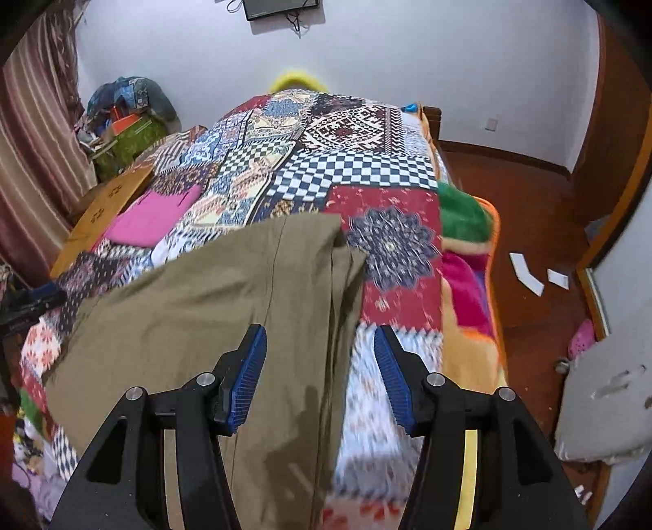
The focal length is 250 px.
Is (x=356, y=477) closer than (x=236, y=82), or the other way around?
(x=356, y=477)

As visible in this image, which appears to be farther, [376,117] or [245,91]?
[245,91]

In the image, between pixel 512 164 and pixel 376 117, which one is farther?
pixel 512 164

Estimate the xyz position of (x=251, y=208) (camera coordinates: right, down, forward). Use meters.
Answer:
(-0.095, -0.086, 0.340)

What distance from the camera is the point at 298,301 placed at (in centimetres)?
21.6

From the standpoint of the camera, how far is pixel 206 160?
577mm

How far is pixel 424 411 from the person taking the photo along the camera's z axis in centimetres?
6.3

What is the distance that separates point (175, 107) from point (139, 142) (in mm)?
356

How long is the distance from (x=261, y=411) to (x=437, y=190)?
356 millimetres

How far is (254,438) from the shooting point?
0.495 feet

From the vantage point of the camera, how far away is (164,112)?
1.23 metres

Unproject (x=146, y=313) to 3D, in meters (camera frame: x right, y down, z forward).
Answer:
(-0.190, 0.048, 0.226)

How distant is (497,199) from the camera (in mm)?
1080

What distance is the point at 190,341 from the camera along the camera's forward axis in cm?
19.9

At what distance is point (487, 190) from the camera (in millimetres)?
1129

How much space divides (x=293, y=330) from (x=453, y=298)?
0.661 ft

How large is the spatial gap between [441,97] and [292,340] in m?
1.61

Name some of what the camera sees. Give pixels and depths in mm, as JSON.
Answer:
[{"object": "patchwork bedcover", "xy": [354, 171], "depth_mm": 377}]
